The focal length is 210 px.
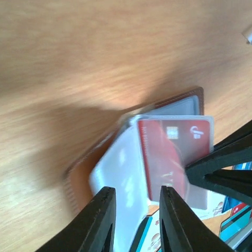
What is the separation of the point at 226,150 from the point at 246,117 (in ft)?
0.476

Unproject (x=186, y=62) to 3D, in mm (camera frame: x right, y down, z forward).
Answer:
(51, -53, 172)

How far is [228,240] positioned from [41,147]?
36.1 centimetres

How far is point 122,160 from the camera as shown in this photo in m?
0.152

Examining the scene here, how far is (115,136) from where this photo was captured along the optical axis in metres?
0.161

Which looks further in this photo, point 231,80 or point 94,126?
point 231,80

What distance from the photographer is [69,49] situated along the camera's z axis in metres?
0.124

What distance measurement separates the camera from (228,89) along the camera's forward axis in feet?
0.699

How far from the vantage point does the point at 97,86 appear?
0.140 meters

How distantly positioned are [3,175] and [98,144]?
6.2 centimetres

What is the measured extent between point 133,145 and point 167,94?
0.051m

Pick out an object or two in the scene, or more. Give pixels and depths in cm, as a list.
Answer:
- red card [162,152]: 16.6 cm

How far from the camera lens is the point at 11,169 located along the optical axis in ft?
0.428

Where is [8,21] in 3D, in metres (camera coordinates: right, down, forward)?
(-0.059, -0.052, 0.106)

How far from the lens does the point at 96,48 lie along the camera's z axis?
132 mm

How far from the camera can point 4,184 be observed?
0.430ft

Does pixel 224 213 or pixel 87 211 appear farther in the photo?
pixel 224 213
